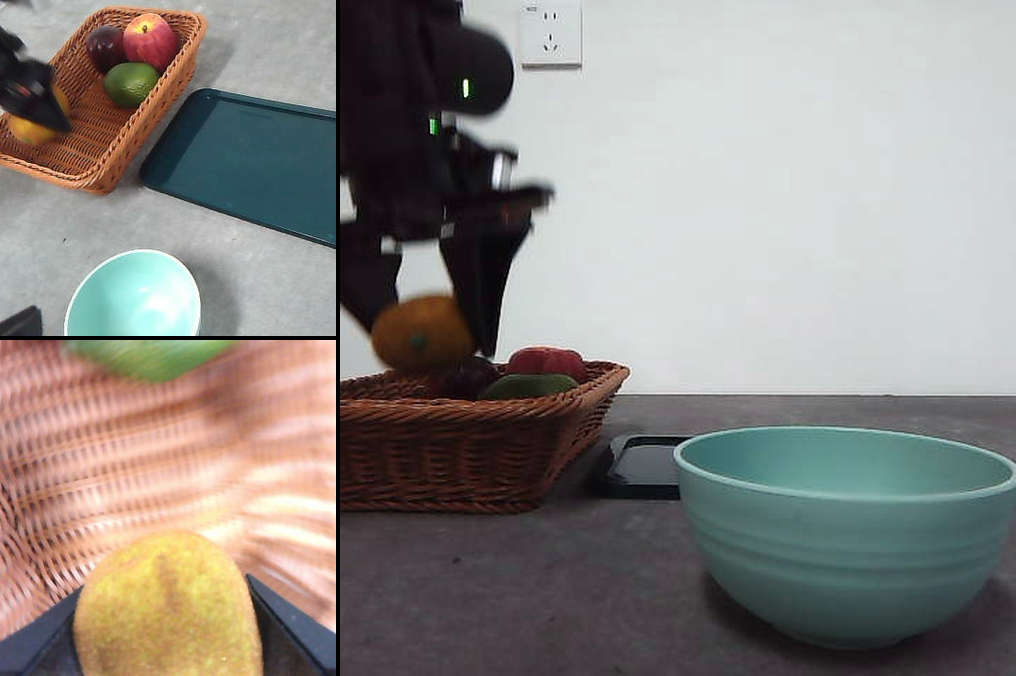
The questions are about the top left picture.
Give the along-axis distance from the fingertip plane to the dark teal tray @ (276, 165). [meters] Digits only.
0.347
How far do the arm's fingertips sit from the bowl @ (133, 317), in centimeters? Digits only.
29.6
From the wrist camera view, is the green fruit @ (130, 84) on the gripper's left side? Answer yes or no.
yes
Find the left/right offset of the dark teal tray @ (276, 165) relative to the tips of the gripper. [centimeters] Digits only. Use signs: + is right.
8.9
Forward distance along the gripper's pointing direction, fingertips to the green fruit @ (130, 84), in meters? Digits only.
0.435
